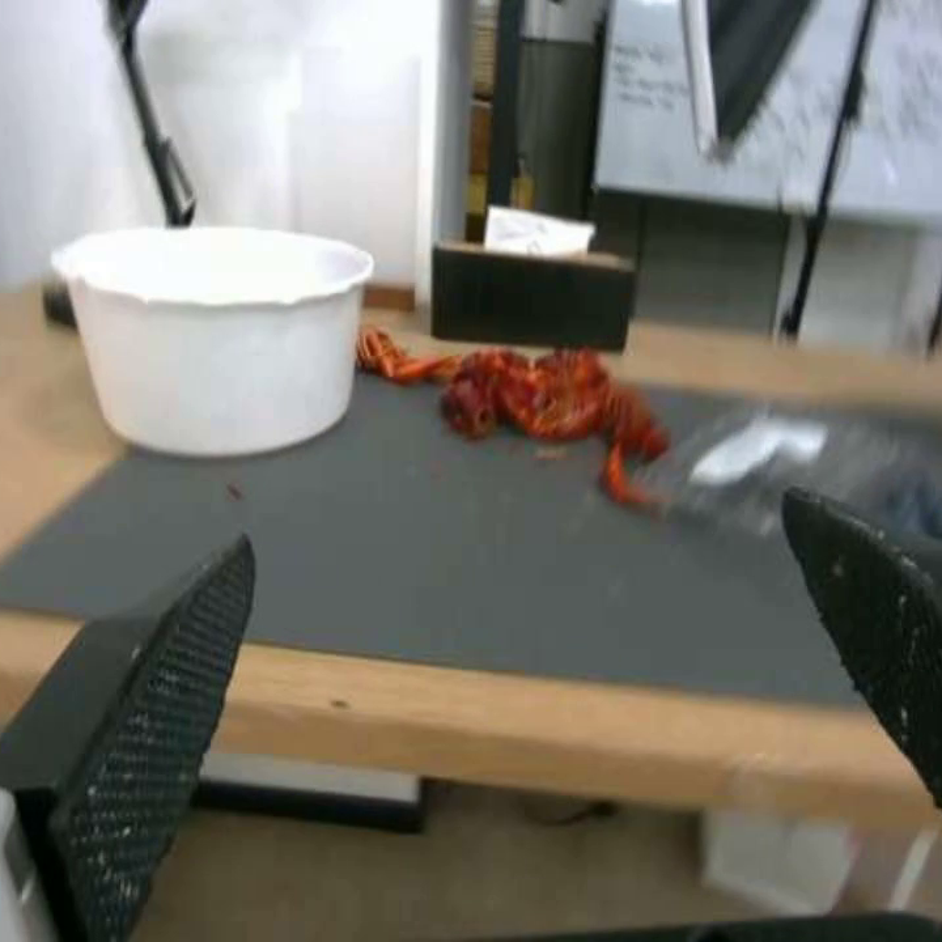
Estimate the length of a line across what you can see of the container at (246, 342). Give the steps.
Physical size ≈ 18.1 cm
Opposite edges: (83, 342), (355, 342)
Size in the image = 355 - 83 = 272 px
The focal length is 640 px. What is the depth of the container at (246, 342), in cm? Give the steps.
Distance from the camera = focal length · physical size / size in the image = 640 · 18.1 / 272 = 42.6 cm
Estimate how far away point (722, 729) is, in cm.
27.5
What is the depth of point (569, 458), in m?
0.487
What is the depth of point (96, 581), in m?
0.319
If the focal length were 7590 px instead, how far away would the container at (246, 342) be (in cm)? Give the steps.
Distance from the camera = focal length · physical size / size in the image = 7590 · 18.1 / 272 = 505.1 cm
